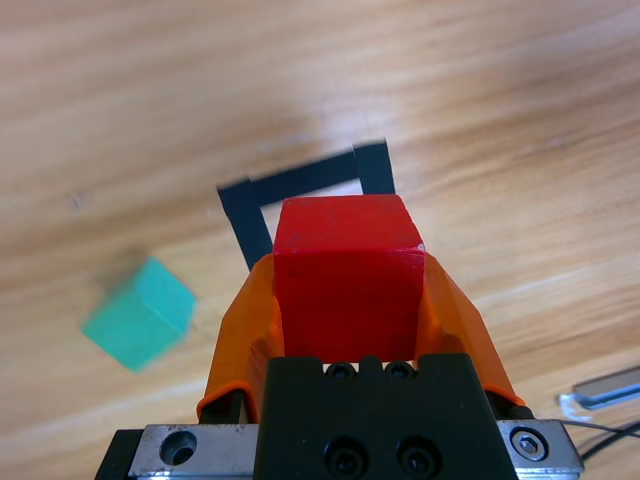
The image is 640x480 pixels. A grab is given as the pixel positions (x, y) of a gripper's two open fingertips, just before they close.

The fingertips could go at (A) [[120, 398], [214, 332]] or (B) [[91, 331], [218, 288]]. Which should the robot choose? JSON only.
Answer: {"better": "B", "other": "misses"}

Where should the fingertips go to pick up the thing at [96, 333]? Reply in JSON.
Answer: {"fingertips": [[85, 282], [207, 326]]}

